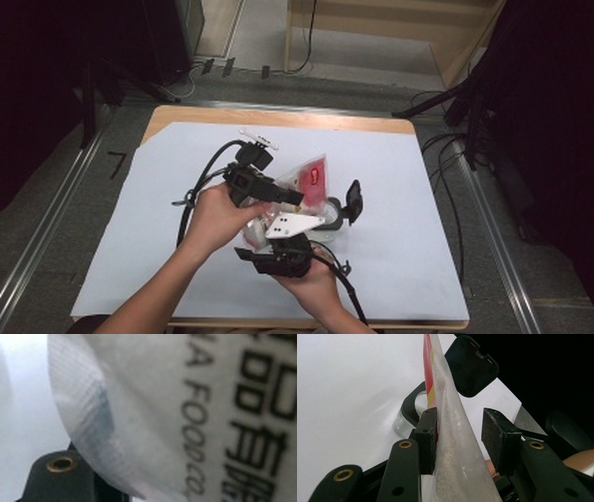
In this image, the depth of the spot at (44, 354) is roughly 32 cm.
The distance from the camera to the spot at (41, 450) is 25 cm.
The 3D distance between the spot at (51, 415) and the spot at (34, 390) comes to 3 cm.
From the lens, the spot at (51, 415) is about 27 cm away.
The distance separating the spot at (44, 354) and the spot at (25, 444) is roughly 9 cm.
